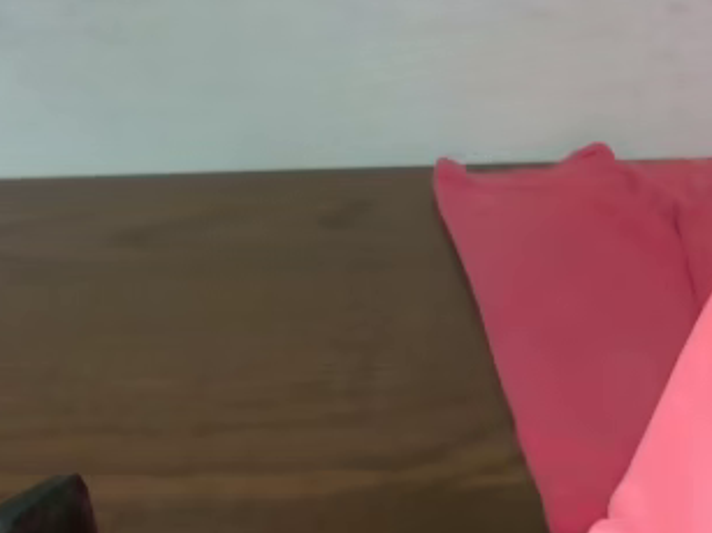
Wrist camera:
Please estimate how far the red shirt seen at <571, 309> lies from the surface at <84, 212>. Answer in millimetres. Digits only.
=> 347
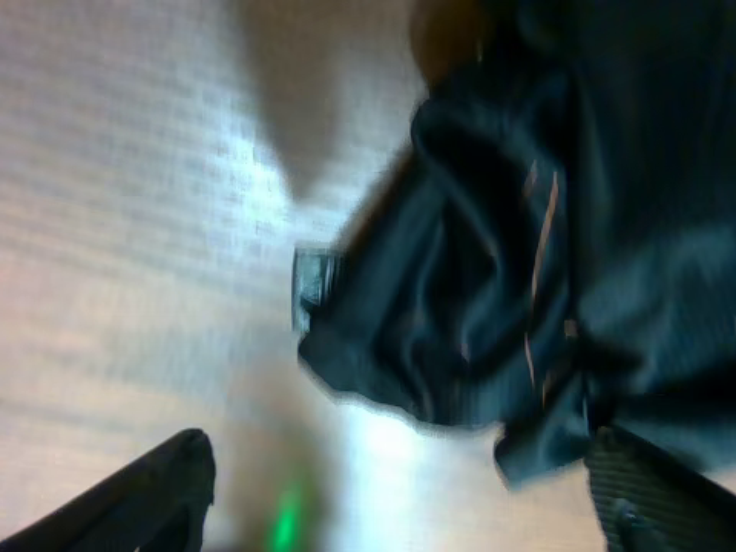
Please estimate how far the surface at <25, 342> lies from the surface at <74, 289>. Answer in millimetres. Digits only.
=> 32
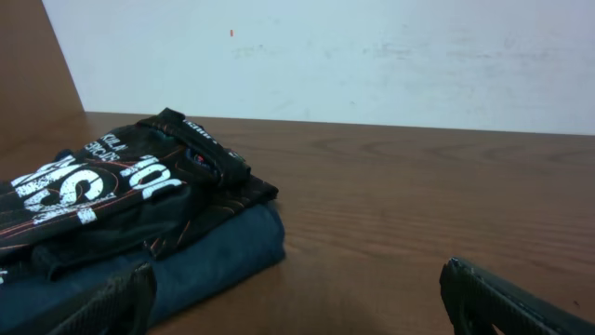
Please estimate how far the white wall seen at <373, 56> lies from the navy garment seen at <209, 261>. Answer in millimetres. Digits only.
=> 448
